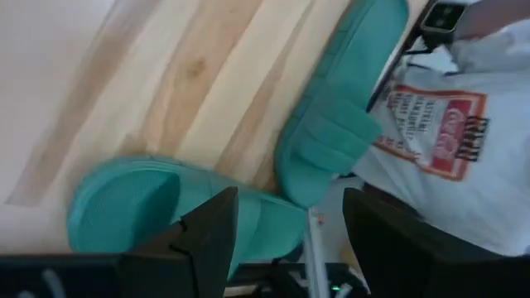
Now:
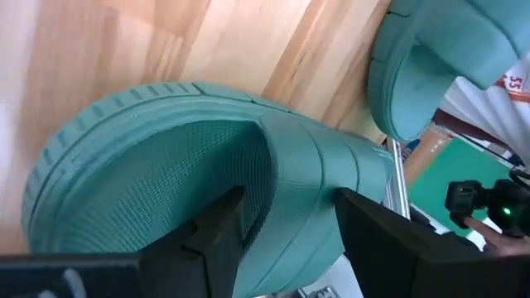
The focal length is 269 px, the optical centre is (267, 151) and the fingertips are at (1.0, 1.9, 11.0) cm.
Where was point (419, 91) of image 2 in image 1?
[311, 176]
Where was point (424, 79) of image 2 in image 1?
[311, 170]
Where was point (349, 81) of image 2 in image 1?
[266, 167]
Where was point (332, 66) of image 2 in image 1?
[251, 159]
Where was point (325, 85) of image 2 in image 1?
[250, 167]
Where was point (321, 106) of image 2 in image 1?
[250, 176]
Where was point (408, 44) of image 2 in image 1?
[288, 152]
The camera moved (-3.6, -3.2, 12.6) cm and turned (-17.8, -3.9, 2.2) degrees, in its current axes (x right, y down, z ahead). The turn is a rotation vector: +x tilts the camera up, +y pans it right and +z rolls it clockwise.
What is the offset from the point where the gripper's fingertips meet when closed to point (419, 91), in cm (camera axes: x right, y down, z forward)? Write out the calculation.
Match in image 1: (311, 176)
Lens distortion: small
With the camera's turn undone = (311, 176) rotated by (17.8, 3.9, -2.2) degrees = (331, 89)
Parallax in x = 331 − 419 = -88 px
Pixels from centre = 331 − 267 = 64 px
Depth = (focal length × move right − pixels from centre × move ahead) / parallax = (269 × (-3.6) − 64 × 12.6) / (-88) = (-968.4 − 806.4) / (-88) = -1774.8 / (-88) = 20.2 cm
Right of the camera = (x − centre x) × depth / focal length = (419 − 267) × 20.2 / 269 = 11.4 cm
Down from the camera = (y − centre y) × depth / focal length = (91 − 151) × 20.2 / 269 = -4.5 cm
Offset = (right, down, depth) − fingertips = (11.4, -4.5, 20.2) − (1.0, 1.9, 11.0) = (10.4, -6.4, 9.2) cm
Would the fingertips close on that exact spot? no
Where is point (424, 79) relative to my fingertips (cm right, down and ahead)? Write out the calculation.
Match in image 1: (311, 170)
Lens distortion: small
With the camera's turn undone = (311, 170) rotated by (17.8, 3.9, -2.2) degrees = (331, 83)
Parallax in x = 331 − 424 = -93 px
Pixels from centre = 331 − 267 = 64 px
Depth = (focal length × move right − pixels from centre × move ahead) / parallax = (269 × (-3.6) − 64 × 12.6) / (-93) = (-968.4 − 806.4) / (-93) = -1774.8 / (-93) = 19.1 cm
Right of the camera = (x − centre x) × depth / focal length = (424 − 267) × 19.1 / 269 = 11.1 cm
Down from the camera = (y − centre y) × depth / focal length = (79 − 151) × 19.1 / 269 = -5.1 cm
Offset = (right, down, depth) − fingertips = (11.1, -5.1, 19.1) − (1.0, 1.9, 11.0) = (10.1, -7.0, 8.1) cm
Would the fingertips close on that exact spot? no
